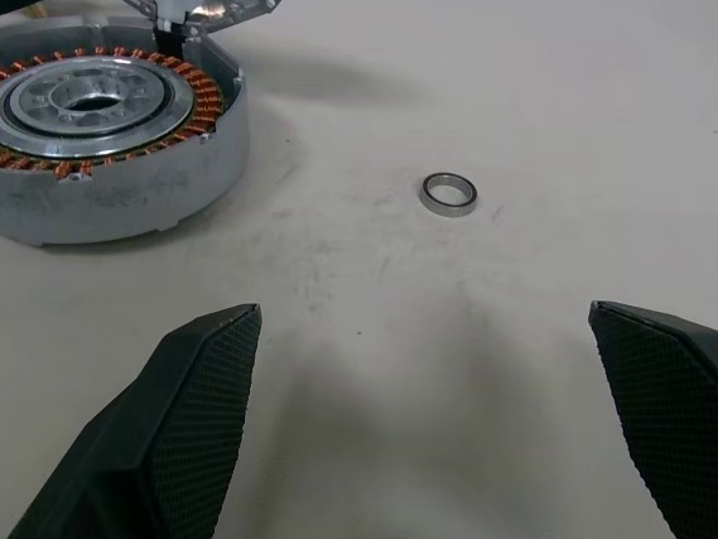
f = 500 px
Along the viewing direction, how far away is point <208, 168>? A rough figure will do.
Roughly 14 centimeters from the viewpoint.
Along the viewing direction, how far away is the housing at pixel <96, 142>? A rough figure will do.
Roughly 14 centimeters from the viewpoint.
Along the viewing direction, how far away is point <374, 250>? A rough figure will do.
Roughly 15 centimeters from the viewpoint.
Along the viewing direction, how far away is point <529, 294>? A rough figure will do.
Roughly 14 centimeters from the viewpoint.
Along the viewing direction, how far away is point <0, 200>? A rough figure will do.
Roughly 13 centimeters from the viewpoint.
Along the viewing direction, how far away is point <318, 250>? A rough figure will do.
Roughly 15 centimeters from the viewpoint.
